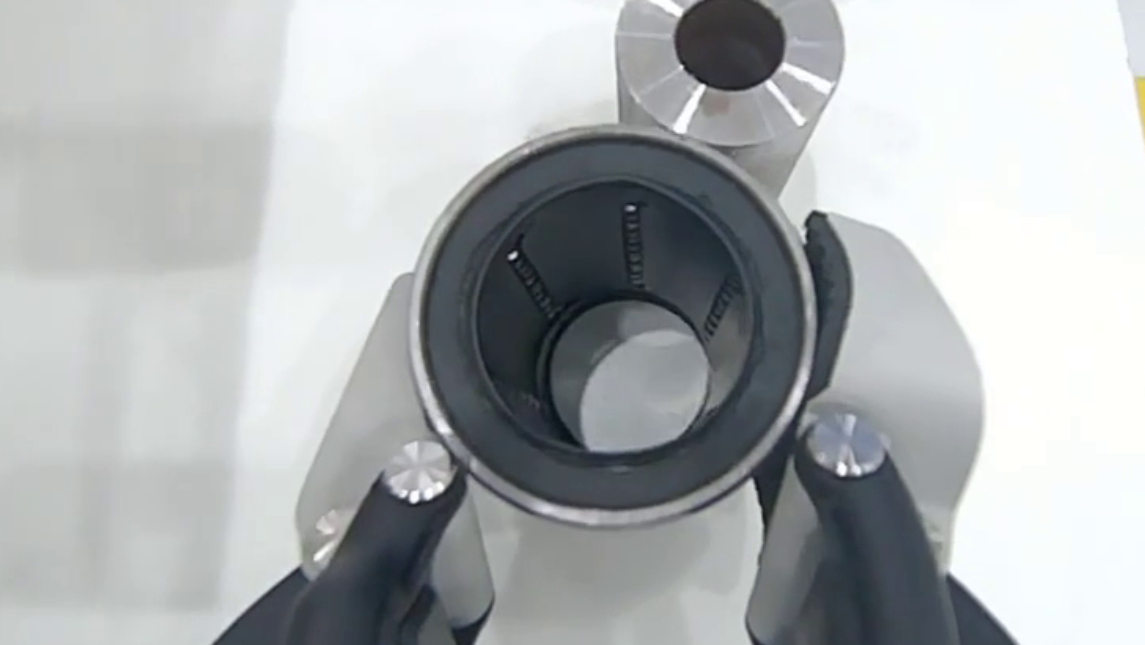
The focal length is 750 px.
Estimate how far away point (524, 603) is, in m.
0.149
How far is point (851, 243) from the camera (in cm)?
9.8
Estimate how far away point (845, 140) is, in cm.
17.1
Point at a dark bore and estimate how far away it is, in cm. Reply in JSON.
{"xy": [727, 40], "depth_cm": 12.4}
